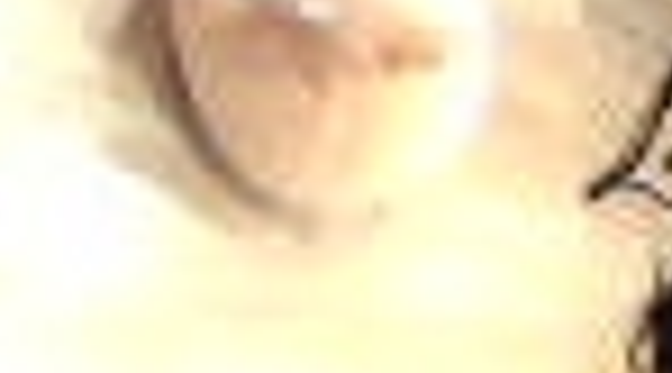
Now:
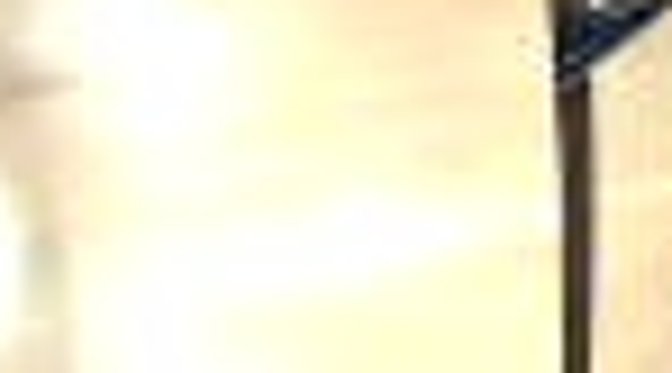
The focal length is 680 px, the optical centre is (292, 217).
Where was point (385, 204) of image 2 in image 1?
[536, 218]
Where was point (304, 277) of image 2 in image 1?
[514, 234]
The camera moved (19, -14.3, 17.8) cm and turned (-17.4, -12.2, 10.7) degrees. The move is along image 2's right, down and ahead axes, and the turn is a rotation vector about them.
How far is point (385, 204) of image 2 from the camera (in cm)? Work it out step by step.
Same point in image 1: (536, 218)
Lens distortion: too large to triangulate
Estimated depth ≈ 15.8 cm
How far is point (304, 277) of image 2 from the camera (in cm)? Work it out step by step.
Same point in image 1: (514, 234)
Lens distortion: small
Without the rotation = (514, 234) rotated by (17.4, 12.2, -10.7) degrees = (685, -51)
Parallax in x = 685 - 304 = 381 px
Pixels from centre = 685 - 292 = 393 px
Depth = (focal length · move right - pixels from centre · move ahead) / parallax = (680 · 19 - 393 · 17.8) / 381 = (12920 - 6995.4) / 381 = 5924.6 / 381 = 15.6 cm
